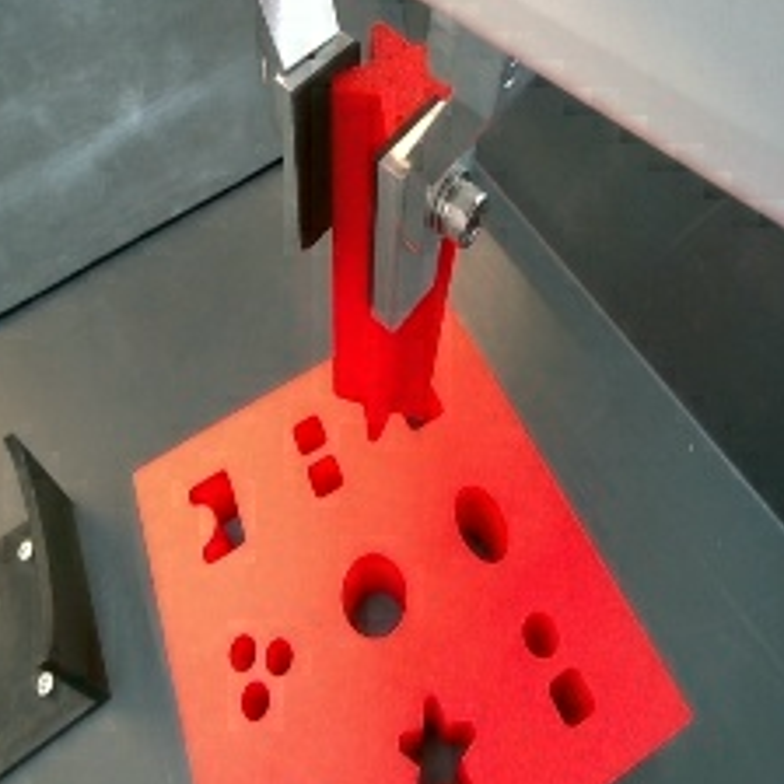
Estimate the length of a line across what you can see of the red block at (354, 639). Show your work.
Real size ≈ 22.3 cm
Opposite edges: (186, 735), (573, 516)
Apparent size = √((573 − 186)² + (735 − 516)²) = 445 px
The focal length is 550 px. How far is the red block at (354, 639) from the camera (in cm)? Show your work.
Depth = focal length × real size ÷ apparent size = 550 × 22.3 ÷ 445 = 27.6 cm
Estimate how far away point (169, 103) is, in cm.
50.4
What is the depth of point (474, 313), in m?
0.432
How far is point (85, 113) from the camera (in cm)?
48.8
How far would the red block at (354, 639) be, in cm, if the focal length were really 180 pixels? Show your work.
Depth = focal length × real size ÷ apparent size = 180 × 22.3 ÷ 445 = 9.0 cm
